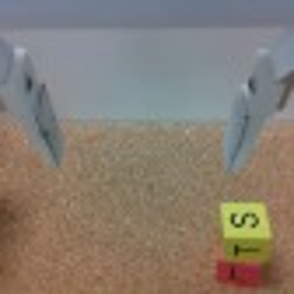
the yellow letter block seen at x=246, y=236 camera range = 0.278 metres.
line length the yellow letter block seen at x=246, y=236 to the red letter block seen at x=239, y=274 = 0.051 metres.
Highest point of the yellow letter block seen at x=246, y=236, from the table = 0.071 metres.
